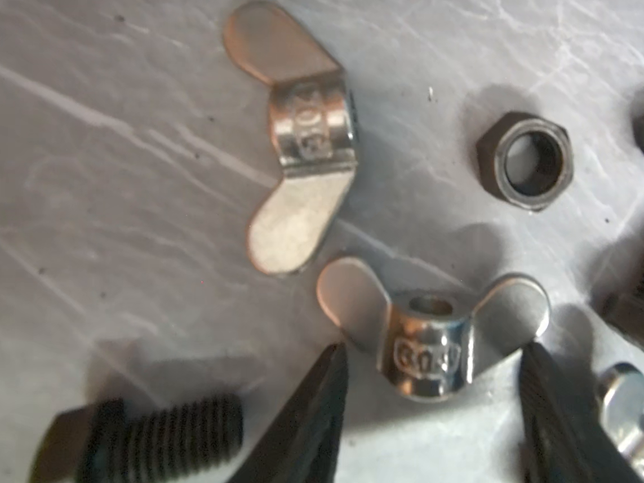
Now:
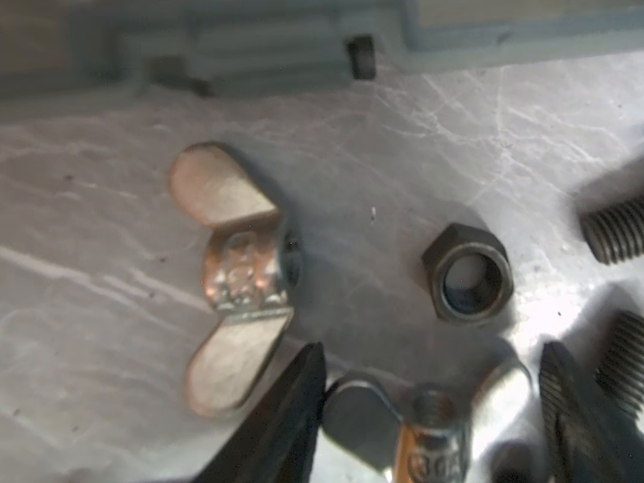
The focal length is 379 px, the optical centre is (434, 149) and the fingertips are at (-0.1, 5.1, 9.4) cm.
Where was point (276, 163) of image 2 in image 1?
[335, 30]
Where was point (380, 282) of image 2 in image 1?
[431, 167]
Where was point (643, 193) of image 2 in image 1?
out of view
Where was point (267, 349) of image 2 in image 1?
[333, 206]
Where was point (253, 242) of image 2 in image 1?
[319, 92]
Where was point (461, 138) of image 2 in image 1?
[522, 26]
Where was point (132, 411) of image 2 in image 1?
[165, 281]
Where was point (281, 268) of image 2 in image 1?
[349, 122]
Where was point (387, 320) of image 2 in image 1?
[436, 209]
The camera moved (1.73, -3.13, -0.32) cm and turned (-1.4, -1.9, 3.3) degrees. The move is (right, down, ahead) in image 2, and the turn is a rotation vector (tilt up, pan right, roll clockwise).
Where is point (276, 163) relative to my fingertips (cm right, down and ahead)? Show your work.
Same point in image 1: (335, 30)
Lens distortion: small
Without the rotation = (335, 30) rotated by (1.4, 1.9, -3.3) degrees = (341, 26)
Parallax in y = 26 - 163 = -137 px
Pixels from centre = 26 - 149 = -123 px
Depth = (focal length · move down - pixels from centre · move ahead) / parallax = (379 · (-3.13) - (-123) · (-0.32)) / (-137) = (-1186.27 - 39.36) / (-137) = -1225.63 / (-137) = 8.9 cm
Right of the camera = (x - centre x) · depth / focal length = (276 - 434) · 8.9 / 379 = -3.7 cm
Down from the camera = (y - centre y) · depth / focal length = (163 - 149) · 8.9 / 379 = 0.3 cm
Offset = (right, down, depth) - fingertips = (-3.7, 0.3, 8.9) - (-0.1, 5.1, 9.4) = (-3.6, -4.8, -0.5) cm
If I closed now, would that point be between the fingertips? no
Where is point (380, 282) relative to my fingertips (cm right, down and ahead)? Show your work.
Same point in image 1: (431, 167)
Lens distortion: small
Without the rotation = (431, 167) rotated by (1.4, 1.9, -3.3) degrees = (444, 158)
Parallax in y = 158 - 282 = -124 px
Pixels from centre = 158 - 149 = 9 px
Depth = (focal length · move down - pixels from centre · move ahead) / parallax = (379 · (-3.13) - 9 · (-0.32)) / (-124) = (-1186.27 - (-2.88)) / (-124) = -1183.39 / (-124) = 9.5 cm
Right of the camera ≈ -1.4 cm
Down from the camera ≈ 3.2 cm
Offset = (right, down, depth) - fingertips = (-1.4, 3.2, 9.5) - (-0.1, 5.1, 9.4) = (-1.3, -1.9, 0.1) cm
If I closed now, would that point be between the fingertips? maybe
